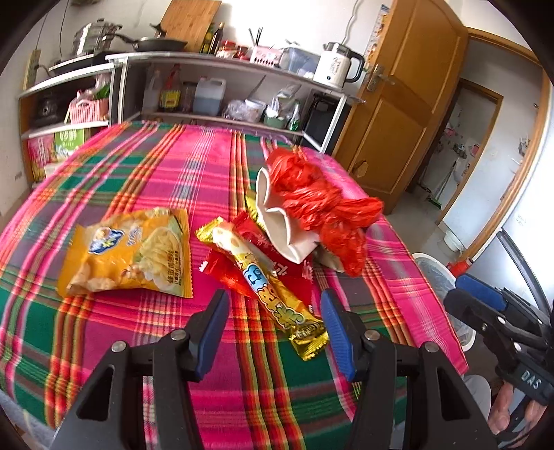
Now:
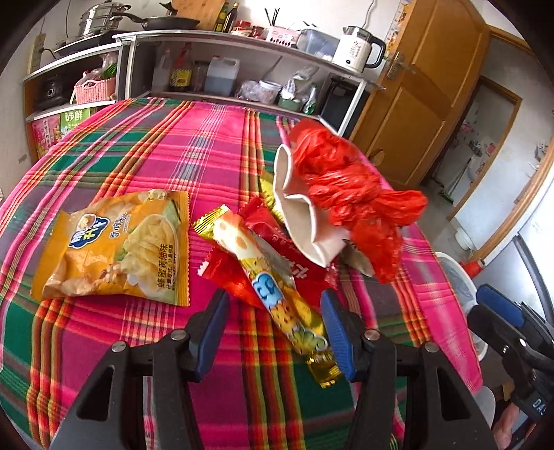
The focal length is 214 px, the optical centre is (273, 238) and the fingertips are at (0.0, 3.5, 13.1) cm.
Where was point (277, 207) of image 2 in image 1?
[260, 219]
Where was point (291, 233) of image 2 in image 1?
[271, 238]
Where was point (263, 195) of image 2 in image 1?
[249, 210]
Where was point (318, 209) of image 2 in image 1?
[292, 218]
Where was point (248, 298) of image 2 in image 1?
[239, 289]
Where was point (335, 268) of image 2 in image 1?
[310, 266]
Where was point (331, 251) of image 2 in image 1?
[304, 251]
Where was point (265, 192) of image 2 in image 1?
[250, 207]
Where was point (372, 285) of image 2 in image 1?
[345, 280]
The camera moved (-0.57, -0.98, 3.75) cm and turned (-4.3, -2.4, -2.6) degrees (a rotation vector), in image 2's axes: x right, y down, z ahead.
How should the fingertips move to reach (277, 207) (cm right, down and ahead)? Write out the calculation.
In image 1: (260, 219)
Lens distortion: small
Corrected for the turn = (260, 219) rotated by (4.3, 2.4, 2.6) degrees = (270, 202)
Parallax in x = 270 - 277 = -7 px, too small to triangulate
Depth by eye ≈ 15.4 cm
Right of the camera = (x - centre x) × depth / focal length = (277 - 273) × 15.4 / 214 = 0.3 cm
Down from the camera = (y - centre y) × depth / focal length = (207 - 238) × 15.4 / 214 = -2.2 cm
From the fingertips = (right, down, depth) - fingertips = (0.3, -2.2, 15.4) - (0.0, 3.5, 13.1) = (0.3, -5.7, 2.3) cm
Between the fingers? no
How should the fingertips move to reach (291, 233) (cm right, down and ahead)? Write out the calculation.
In image 1: (271, 238)
Lens distortion: small
Corrected for the turn = (271, 238) rotated by (4.3, 2.4, 2.6) degrees = (280, 222)
Parallax in x = 280 - 291 = -11 px
Pixels from centre = 280 - 273 = 7 px
Depth = (focal length × move right - pixels from centre × move ahead) / parallax = (214 × (-0.57) - 7 × 3.75) / (-11) = (-121.98 - 26.25) / (-11) = -148.23 / (-11) = 13.5 cm
Right of the camera = (x - centre x) × depth / focal length = (291 - 273) × 13.5 / 214 = 1.1 cm
Down from the camera = (y - centre y) × depth / focal length = (233 - 238) × 13.5 / 214 = -0.3 cm
From the fingertips = (right, down, depth) - fingertips = (1.1, -0.3, 13.5) - (0.0, 3.5, 13.1) = (1.1, -3.8, 0.4) cm
Between the fingers? no
